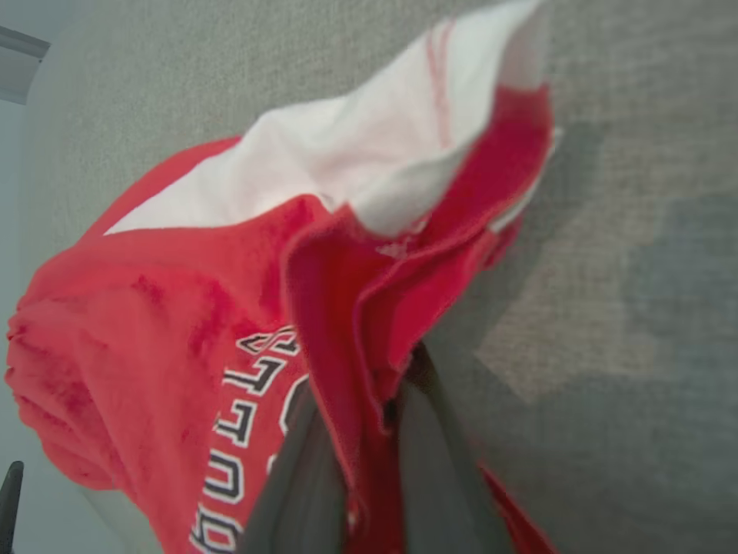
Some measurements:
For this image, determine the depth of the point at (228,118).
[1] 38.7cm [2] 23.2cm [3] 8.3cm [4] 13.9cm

4

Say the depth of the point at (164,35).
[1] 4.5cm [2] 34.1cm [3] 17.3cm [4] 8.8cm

3

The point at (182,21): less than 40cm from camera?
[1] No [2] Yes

2

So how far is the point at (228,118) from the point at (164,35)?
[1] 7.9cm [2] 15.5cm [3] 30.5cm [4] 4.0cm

1

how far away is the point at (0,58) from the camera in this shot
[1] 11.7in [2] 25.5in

2

